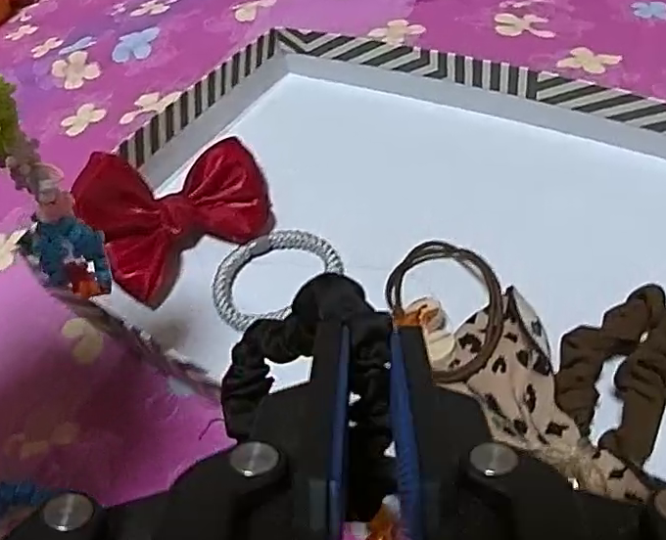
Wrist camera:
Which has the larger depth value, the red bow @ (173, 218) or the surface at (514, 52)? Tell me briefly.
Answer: The surface at (514, 52).
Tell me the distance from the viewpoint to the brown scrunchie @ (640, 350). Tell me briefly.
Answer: The depth is 7.4 inches.
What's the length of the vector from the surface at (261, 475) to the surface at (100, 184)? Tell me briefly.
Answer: Just about 9.5 inches.
